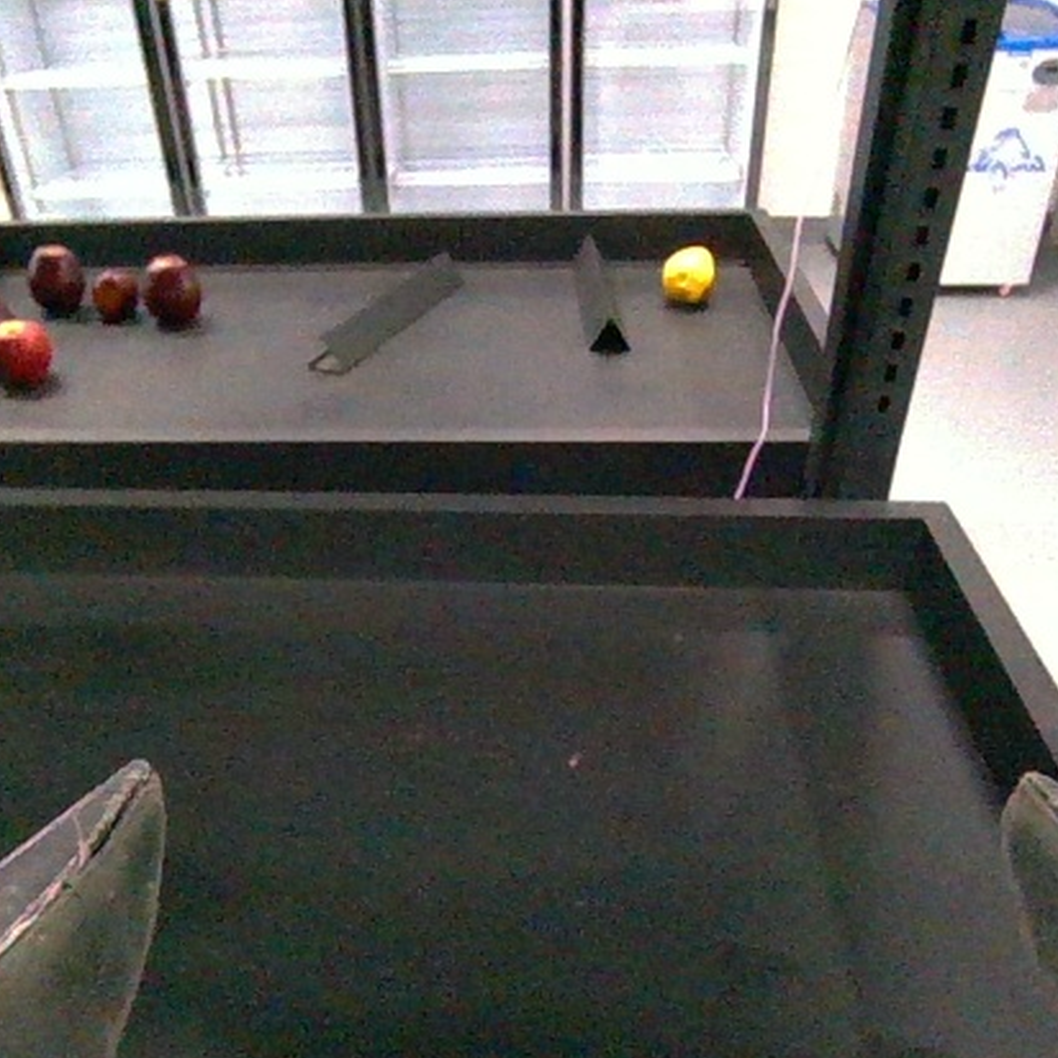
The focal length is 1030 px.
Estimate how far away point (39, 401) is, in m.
1.162
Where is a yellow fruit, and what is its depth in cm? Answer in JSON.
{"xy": [689, 270], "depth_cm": 135.9}
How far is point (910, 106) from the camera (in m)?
0.654
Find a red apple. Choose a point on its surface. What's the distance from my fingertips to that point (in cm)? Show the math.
Where the fingertips would meet: at (579, 806), depth ≈ 10.0 cm
Red apple: at (16, 345), depth ≈ 119.3 cm
Ahead = object depth - fingertip depth = 119.3 - 10.0 = 109.3 cm
Right of the fingertips ≈ -57.4 cm
Down from the fingertips ≈ -29.5 cm
Straight-line distance = √(ahead² + right² + down²) = √(109.3² + (-57.4)² + (-29.5)²) = 126.9 cm
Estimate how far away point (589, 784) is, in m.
0.652
